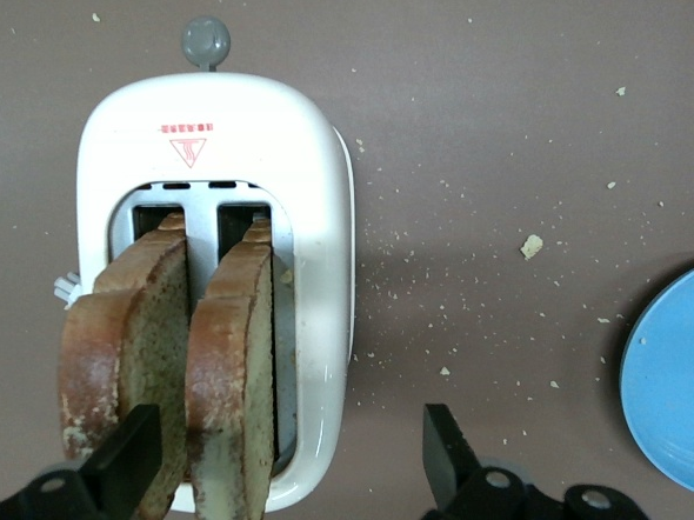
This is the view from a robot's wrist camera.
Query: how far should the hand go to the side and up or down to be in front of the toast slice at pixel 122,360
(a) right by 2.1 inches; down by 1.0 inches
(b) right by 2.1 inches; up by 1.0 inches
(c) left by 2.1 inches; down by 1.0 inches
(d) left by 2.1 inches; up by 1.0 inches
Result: (d) left by 2.1 inches; up by 1.0 inches
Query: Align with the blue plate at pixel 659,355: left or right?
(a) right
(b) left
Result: (a) right
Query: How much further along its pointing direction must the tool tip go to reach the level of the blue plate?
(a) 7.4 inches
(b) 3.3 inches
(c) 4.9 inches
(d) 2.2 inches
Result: (a) 7.4 inches
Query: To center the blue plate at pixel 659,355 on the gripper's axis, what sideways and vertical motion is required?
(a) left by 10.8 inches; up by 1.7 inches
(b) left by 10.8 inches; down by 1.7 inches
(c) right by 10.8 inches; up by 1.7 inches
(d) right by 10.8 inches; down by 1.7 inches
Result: (d) right by 10.8 inches; down by 1.7 inches
